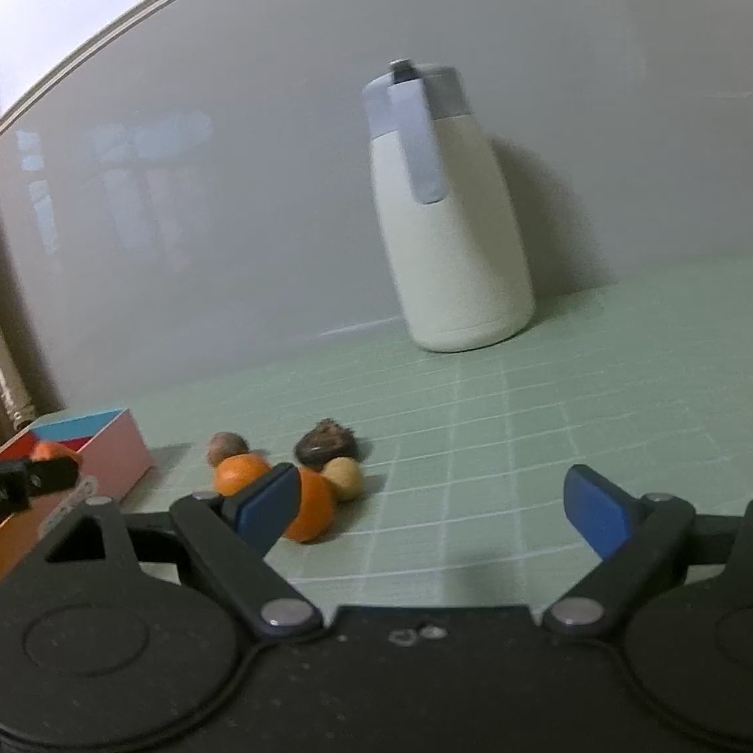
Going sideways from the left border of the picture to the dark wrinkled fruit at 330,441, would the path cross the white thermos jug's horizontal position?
no
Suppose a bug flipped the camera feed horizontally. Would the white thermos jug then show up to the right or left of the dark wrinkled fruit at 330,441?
left
